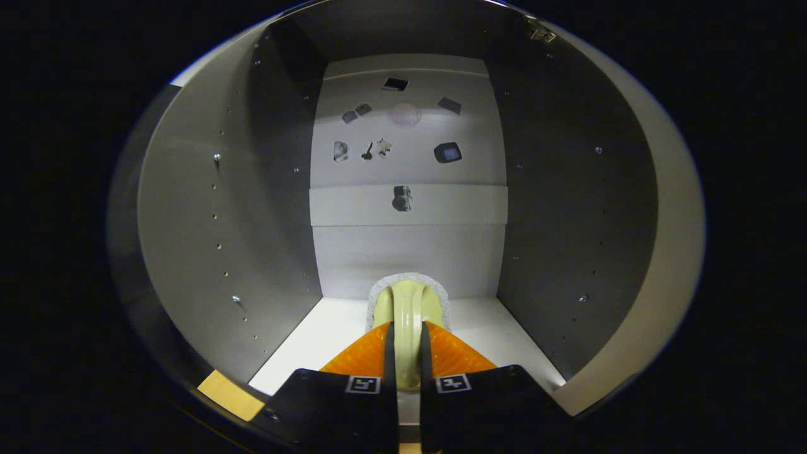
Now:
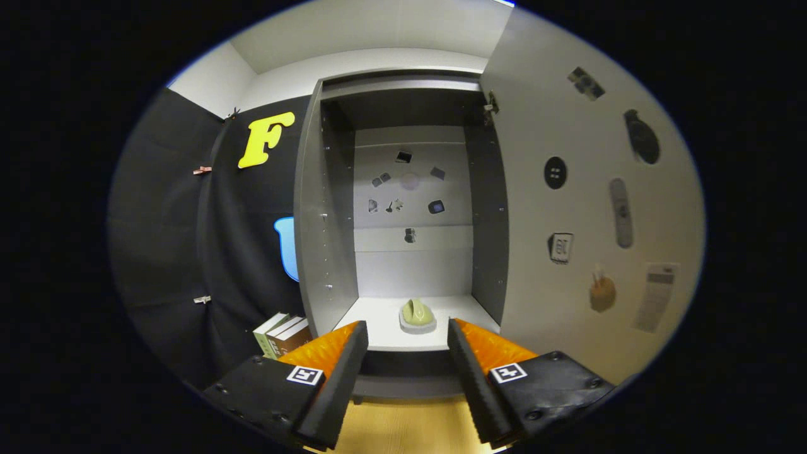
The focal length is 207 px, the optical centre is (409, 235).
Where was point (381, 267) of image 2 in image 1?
[353, 252]
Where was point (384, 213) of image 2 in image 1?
[359, 161]
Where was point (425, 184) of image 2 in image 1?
[429, 118]
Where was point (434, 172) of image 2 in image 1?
[443, 103]
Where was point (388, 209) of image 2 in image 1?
[366, 155]
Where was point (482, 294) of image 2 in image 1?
[523, 304]
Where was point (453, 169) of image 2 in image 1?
[474, 103]
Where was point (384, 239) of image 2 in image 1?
[358, 204]
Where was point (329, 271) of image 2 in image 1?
[232, 269]
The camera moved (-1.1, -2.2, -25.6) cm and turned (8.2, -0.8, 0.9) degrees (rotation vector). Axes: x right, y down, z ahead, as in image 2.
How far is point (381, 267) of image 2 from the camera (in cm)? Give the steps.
Same point in image 1: (353, 252)
Lens distortion: small
With the camera's turn undone = (353, 252) rotated by (-8.2, 0.8, -0.9) degrees = (355, 283)
Disparity in x = 355 - 381 = -26 px
Pixels from centre = 355 - 409 = -54 px
Depth = (focal length * move right - pixels from centre * move ahead) / disparity = (207 * (-1.1) - (-54) * (-25.6)) / (-26) = (-227.7 - 1382.4) / (-26) = -1610.1 / (-26) = 61.9 cm
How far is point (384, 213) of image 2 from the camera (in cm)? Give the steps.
Same point in image 1: (359, 161)
Lens distortion: too large to triangulate
Estimated depth: about 61.3 cm
